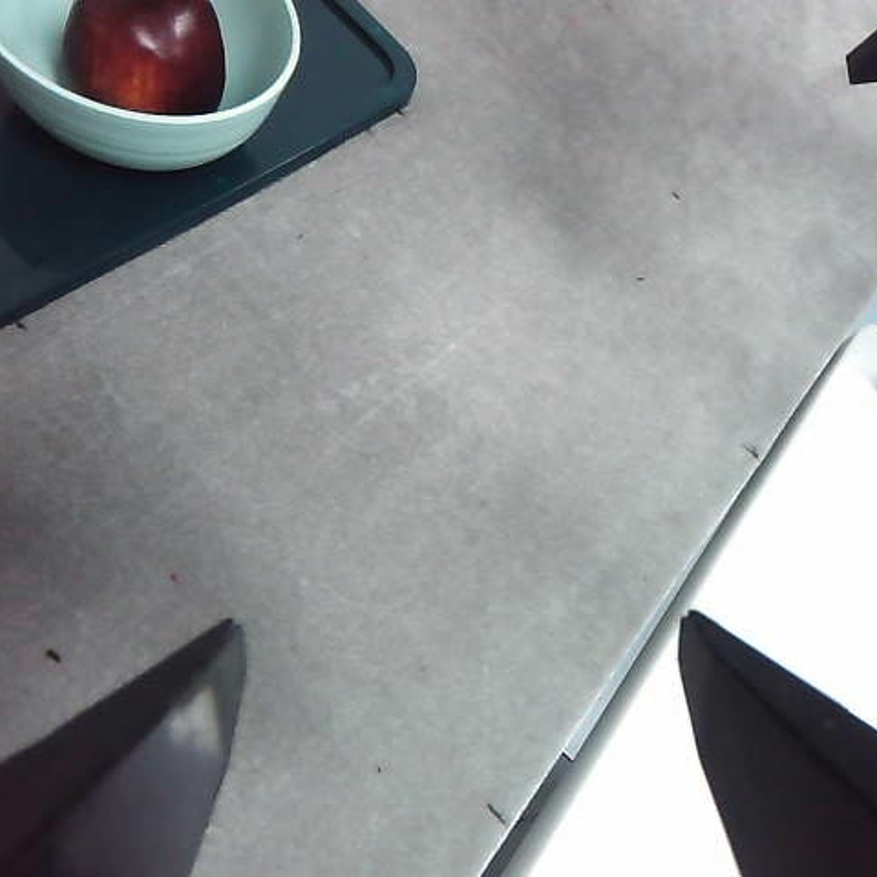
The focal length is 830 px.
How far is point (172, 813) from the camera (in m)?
0.098
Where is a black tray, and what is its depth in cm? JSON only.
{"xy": [10, 218], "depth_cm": 31.8}
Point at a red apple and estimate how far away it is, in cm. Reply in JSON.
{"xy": [148, 55], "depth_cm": 31.2}
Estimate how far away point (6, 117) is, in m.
0.336
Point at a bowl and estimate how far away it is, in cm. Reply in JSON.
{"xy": [19, 31], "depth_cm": 32.8}
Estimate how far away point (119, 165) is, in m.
0.331
